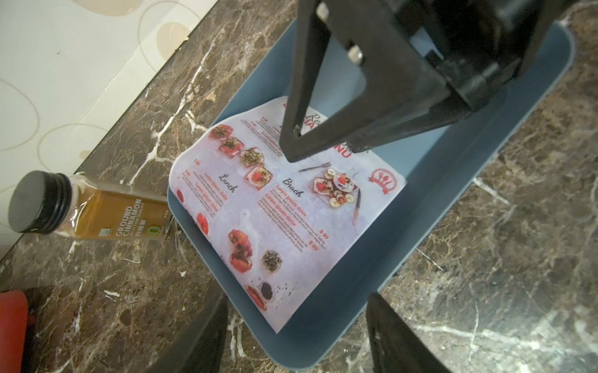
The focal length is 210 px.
<question>Which is at less depth: the ground cinnamon bottle at (91,209) or the blue-grey tray at (453,194)?</question>
<answer>the blue-grey tray</answer>
<question>Let me know the depth of pixel (357,333). Report lengths in cm. Round it.</question>
<answer>16cm</answer>
<question>Pixel (482,175) is how far from the camera, in cm? Round it.</question>
<answer>16cm</answer>
